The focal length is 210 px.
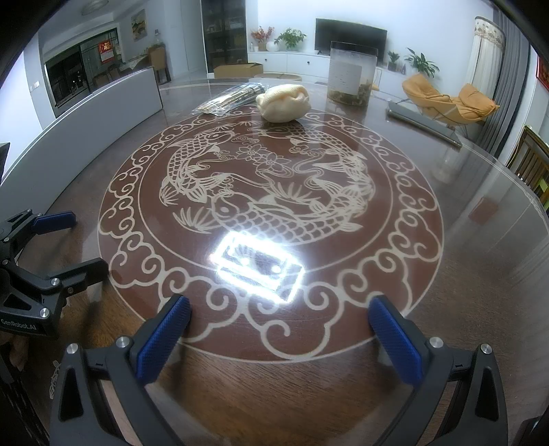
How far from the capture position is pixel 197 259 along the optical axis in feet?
0.395

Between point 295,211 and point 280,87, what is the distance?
15.5cm

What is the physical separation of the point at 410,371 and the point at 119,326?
5.76 inches

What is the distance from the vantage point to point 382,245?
0.126 meters

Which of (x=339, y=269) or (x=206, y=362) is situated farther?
(x=339, y=269)

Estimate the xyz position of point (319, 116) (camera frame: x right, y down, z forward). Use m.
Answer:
(0.055, -0.156, 0.244)

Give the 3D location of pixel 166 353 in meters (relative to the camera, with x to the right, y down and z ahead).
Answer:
(-0.046, 0.049, 0.068)

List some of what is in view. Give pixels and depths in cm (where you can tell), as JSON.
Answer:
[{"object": "flat dark slab", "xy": [424, 124], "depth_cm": 25.7}, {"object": "tall clear jar", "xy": [352, 77]}]

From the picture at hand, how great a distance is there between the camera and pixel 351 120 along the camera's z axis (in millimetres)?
244

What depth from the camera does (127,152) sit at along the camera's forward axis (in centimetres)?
20.8

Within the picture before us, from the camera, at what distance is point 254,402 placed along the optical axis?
0.244ft

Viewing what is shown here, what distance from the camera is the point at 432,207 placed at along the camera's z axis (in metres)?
0.148

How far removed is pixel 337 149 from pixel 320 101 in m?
0.161

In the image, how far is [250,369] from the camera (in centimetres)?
8.5

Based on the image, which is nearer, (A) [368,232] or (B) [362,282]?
(B) [362,282]

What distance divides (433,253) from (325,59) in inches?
100.36

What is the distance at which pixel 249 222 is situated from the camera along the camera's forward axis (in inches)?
5.39
